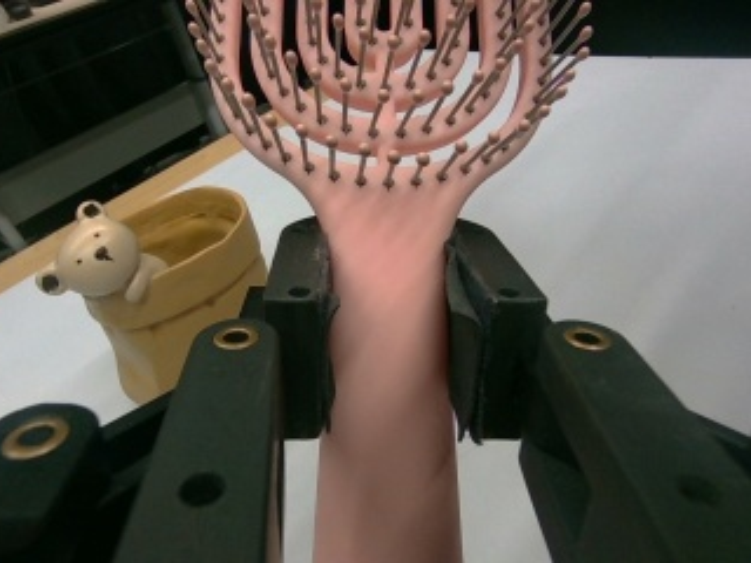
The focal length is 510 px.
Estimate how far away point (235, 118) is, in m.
0.097
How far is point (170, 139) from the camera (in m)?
1.799
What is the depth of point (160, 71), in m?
1.713
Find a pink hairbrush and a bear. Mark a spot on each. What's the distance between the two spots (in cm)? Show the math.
Pink hairbrush: at (386, 170), depth ≈ 9.5 cm
Bear: at (102, 263), depth ≈ 17.1 cm
Gap in the image plane ≈ 9.1 cm
Depth gap = 17.1 - 9.5 = 7.6 cm
Distance = sqrt(gap in the image plane^2 + depth gap^2) = sqrt(9.1^2 + 7.6^2) = 11.9 cm
